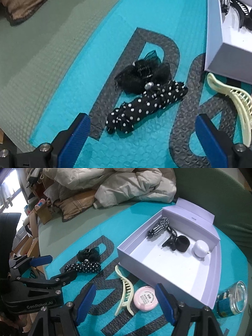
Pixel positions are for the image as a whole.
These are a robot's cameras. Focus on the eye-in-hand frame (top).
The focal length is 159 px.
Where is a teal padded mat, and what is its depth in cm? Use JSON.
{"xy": [107, 49], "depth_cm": 22.7}
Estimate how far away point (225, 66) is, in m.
0.184
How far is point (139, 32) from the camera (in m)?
0.244
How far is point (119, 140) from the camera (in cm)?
16.4
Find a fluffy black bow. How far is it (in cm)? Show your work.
Position in the image: (143, 70)
Opposite edges: (121, 89), (166, 62)
Span in pixels = sqrt((166 - 121)^2 + (89 - 62)^2) = 52 px
True span ≈ 6.4 cm
Depth = focal length * true span / span in pixels = 159 * 6.4 / 52 = 19.6 cm
